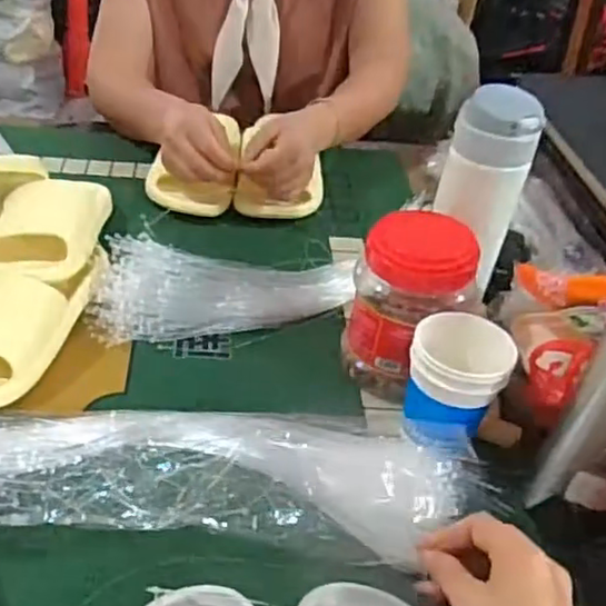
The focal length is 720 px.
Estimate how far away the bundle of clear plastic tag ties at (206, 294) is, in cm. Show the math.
Edges: (96, 289), (355, 288)
Real span: about 25.1 cm
Apparent span = sqrt((355 - 96)^2 + (289 - 288)^2) = 259 px
Distance = focal length * real span / apparent span = 720 * 25.1 / 259 = 69.8 cm
